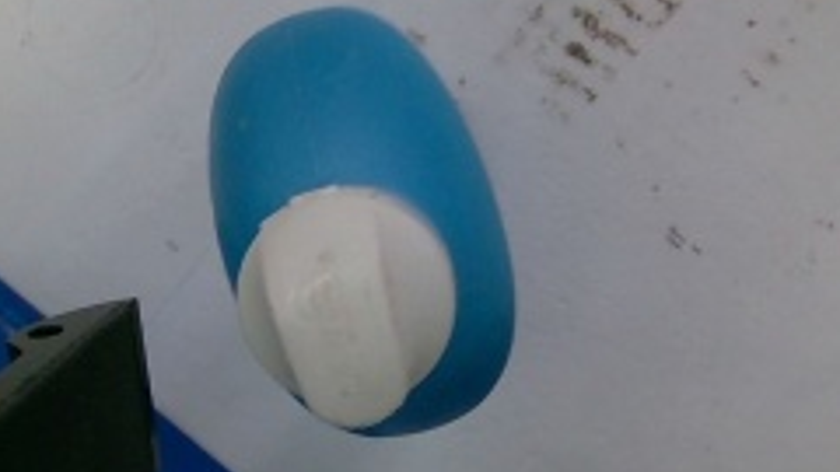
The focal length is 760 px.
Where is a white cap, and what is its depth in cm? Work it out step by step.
Position in the image: (344, 274)
Endpoints: (268, 225), (429, 370)
Apparent size = √((429 − 268)² + (370 − 225)²) = 217 px
Actual size ≈ 3.2 cm
Depth = focal length × actual size / apparent size = 760 × 3.2 / 217 = 11.2 cm
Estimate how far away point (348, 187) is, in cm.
11.9
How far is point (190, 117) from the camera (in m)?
0.291
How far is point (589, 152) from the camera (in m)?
0.292
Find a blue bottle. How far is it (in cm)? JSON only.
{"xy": [355, 201], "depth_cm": 11.4}
